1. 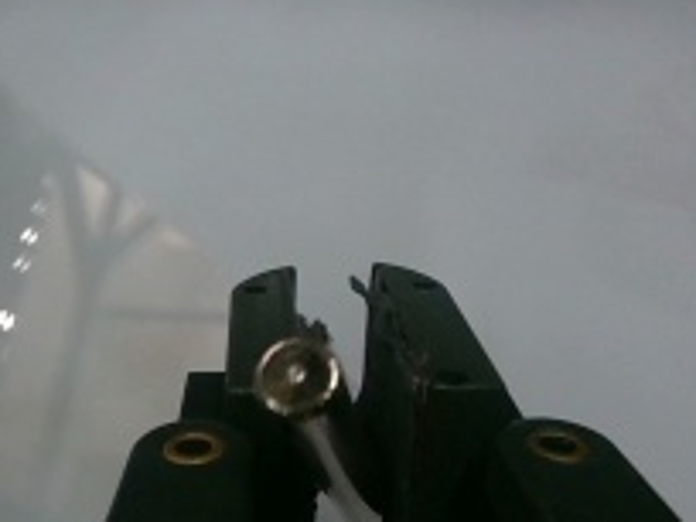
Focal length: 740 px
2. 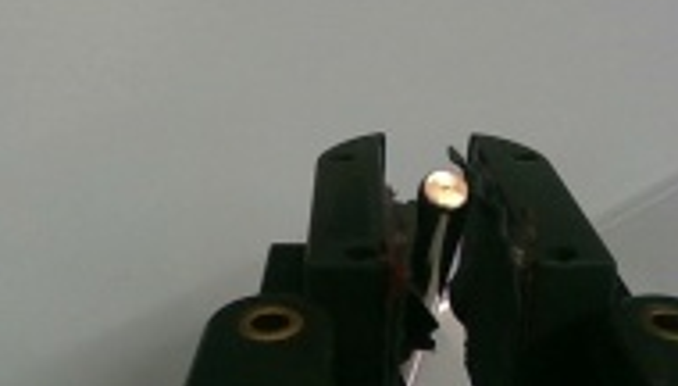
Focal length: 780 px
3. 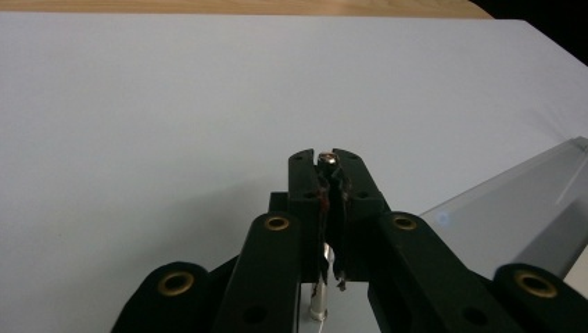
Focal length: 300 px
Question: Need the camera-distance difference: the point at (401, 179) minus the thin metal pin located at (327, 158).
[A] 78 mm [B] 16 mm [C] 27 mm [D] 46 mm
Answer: A

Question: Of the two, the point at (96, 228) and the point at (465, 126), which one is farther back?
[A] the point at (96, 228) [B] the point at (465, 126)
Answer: B

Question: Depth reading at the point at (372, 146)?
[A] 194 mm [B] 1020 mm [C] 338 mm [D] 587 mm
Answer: A

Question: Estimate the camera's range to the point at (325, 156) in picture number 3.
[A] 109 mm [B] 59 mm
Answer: A

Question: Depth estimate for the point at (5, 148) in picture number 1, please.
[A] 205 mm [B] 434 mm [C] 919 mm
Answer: A

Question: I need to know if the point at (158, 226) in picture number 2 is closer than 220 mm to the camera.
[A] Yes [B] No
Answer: A

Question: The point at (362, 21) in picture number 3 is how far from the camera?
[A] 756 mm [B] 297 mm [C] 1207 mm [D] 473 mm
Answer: B

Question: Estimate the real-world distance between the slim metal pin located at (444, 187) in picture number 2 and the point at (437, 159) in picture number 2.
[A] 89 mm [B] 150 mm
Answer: A

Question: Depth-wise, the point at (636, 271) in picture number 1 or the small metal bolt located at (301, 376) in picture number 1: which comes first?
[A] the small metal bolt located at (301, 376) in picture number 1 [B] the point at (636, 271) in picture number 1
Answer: A

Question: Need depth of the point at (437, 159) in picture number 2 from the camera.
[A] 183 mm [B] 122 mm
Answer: A

